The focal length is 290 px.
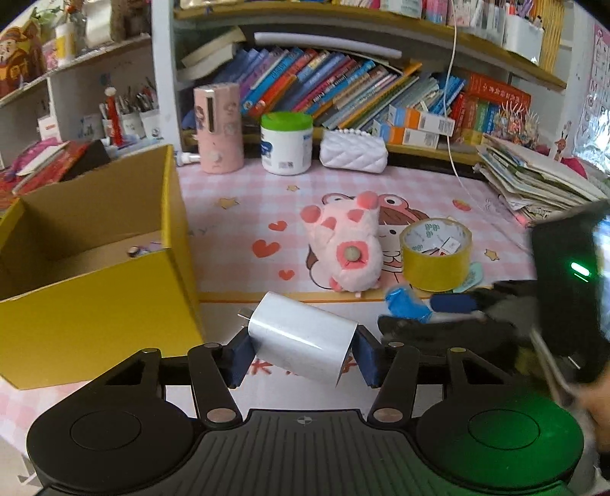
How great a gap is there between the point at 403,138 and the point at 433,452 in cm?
63.8

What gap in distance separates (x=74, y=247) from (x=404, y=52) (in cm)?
76.1

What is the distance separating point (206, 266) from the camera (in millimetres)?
319

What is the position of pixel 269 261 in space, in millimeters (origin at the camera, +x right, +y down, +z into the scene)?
(-44, -2, 330)

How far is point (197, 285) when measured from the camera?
29.7 cm

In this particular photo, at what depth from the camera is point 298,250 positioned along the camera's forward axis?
13.67 inches

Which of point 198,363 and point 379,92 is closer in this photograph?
point 198,363

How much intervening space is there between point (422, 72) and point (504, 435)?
70.6 centimetres

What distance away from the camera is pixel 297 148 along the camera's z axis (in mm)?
465

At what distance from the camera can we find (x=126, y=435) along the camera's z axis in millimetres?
45

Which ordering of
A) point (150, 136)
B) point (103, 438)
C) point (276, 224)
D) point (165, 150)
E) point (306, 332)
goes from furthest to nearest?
point (150, 136), point (276, 224), point (165, 150), point (306, 332), point (103, 438)

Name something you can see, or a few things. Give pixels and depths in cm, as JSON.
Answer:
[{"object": "pink cylinder", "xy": [219, 128], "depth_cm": 44.2}, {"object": "white charger", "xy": [301, 343], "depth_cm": 12.6}, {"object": "green lid", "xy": [286, 122], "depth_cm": 44.4}, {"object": "white quilted pouch", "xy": [353, 153], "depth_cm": 49.1}, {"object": "open yellow box", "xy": [95, 305], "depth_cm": 15.2}]

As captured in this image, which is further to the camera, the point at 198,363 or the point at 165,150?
the point at 165,150

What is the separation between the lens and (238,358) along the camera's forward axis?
0.365 feet

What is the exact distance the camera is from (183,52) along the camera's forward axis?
1.495ft

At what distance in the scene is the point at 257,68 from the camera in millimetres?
511

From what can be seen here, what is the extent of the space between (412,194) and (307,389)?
0.40 m

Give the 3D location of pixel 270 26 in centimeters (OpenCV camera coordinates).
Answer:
(-8.1, -52.2, 46.2)
